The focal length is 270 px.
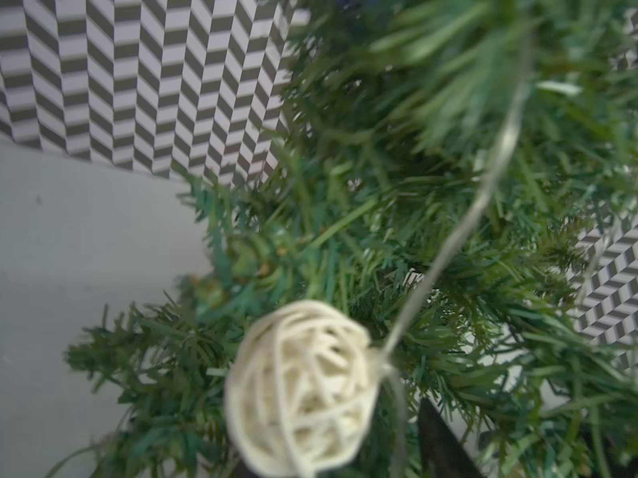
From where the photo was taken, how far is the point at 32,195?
34.6 cm

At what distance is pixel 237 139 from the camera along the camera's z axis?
0.49 metres

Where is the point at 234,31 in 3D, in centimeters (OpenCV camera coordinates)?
(-12.0, -27.8, 39.1)

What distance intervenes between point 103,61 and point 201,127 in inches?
5.32

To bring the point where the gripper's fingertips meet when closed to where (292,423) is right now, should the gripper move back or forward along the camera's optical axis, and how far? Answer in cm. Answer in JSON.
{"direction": "back", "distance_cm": 3.3}

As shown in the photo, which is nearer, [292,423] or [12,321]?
[292,423]

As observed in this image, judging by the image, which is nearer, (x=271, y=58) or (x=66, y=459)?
(x=66, y=459)

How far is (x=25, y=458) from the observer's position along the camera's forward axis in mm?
193

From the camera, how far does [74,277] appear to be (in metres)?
0.30

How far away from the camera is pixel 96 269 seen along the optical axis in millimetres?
312

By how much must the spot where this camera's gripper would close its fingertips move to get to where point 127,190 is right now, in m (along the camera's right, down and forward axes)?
(-0.298, -0.121, 0.329)

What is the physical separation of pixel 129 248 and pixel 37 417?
0.606 feet

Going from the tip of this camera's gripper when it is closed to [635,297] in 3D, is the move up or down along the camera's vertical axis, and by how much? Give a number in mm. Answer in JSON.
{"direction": "down", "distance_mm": 62}

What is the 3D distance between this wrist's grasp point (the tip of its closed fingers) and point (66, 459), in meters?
0.23

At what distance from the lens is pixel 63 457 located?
20.0cm

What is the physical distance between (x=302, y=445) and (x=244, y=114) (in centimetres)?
49.2

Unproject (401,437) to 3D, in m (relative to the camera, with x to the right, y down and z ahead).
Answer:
(0.029, 0.065, 0.091)

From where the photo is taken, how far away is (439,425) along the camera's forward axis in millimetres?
71

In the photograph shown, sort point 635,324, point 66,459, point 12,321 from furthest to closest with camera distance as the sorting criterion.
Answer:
point 635,324 → point 12,321 → point 66,459

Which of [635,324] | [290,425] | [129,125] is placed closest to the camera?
[290,425]

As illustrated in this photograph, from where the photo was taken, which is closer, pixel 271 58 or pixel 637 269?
pixel 271 58

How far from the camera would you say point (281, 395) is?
0.206ft

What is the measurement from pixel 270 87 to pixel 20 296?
1.310 ft

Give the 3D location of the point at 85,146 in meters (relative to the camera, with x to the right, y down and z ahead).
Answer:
(-0.349, -0.129, 0.417)

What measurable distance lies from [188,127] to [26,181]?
210 millimetres

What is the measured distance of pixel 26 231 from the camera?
1.013ft

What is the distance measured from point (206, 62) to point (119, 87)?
123 mm
